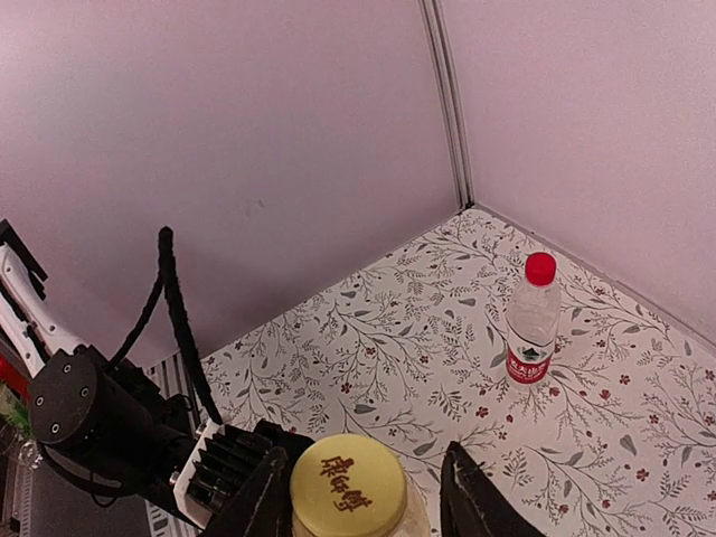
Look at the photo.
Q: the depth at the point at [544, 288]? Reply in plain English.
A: The estimated depth of the point at [544, 288] from the camera is 35.2cm.
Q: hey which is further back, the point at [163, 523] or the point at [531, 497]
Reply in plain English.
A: Measured from the camera, the farther of the point at [163, 523] and the point at [531, 497] is the point at [163, 523].
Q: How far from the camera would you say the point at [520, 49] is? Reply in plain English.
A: The depth of the point at [520, 49] is 52.2cm.
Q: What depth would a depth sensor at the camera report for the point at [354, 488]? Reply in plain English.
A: Relative to the camera, the point at [354, 488] sits at a depth of 7.8cm.
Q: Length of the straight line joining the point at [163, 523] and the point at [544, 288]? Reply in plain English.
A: A straight line from the point at [163, 523] to the point at [544, 288] would be 60.7cm long.
